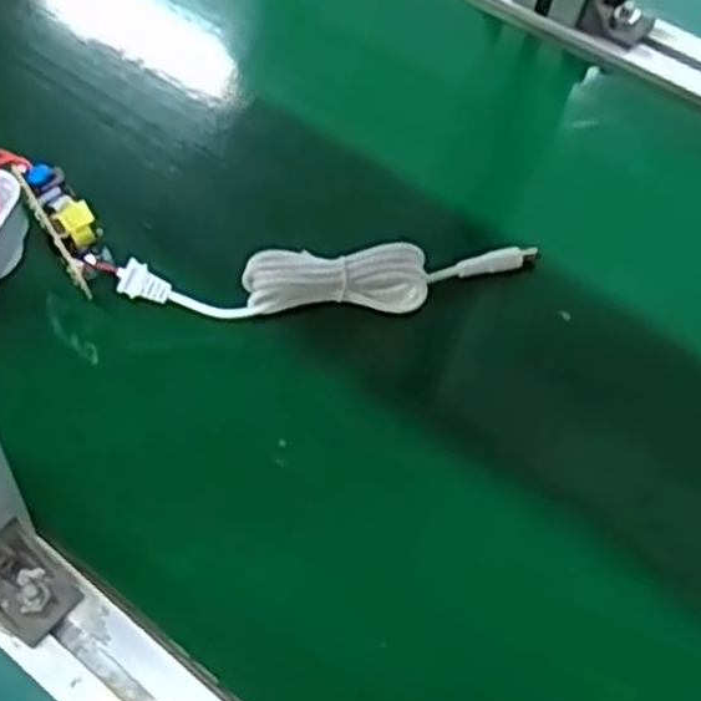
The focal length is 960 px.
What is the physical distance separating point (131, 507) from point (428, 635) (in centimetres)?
14.3

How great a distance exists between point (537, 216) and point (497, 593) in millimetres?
286

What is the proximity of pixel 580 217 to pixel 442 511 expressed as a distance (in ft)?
0.933

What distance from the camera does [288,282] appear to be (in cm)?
43.3

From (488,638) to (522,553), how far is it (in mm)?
40

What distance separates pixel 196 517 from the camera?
1.253 ft

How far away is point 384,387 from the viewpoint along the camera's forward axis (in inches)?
17.41

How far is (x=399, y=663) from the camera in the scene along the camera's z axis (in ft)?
1.342

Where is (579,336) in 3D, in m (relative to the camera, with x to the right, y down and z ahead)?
(0.120, -0.005, 0.539)

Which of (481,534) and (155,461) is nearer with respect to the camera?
(155,461)

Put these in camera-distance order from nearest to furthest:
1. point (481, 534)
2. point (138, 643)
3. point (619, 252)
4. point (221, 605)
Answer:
point (138, 643) → point (221, 605) → point (481, 534) → point (619, 252)

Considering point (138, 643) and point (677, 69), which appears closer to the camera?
point (138, 643)

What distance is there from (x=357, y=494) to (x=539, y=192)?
0.284 m

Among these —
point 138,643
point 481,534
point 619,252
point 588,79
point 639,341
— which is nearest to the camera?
point 138,643

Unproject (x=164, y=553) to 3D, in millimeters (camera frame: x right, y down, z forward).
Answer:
(-74, 82, 375)

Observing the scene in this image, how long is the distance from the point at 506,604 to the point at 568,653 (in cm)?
3.2

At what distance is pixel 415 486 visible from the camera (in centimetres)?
42.4

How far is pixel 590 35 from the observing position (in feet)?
1.902

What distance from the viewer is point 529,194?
62.6cm

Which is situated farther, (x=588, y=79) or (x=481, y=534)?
(x=588, y=79)

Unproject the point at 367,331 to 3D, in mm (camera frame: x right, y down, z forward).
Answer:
(7, -7, 444)

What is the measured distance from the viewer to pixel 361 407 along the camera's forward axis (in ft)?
1.412

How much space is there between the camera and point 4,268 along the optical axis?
434 mm
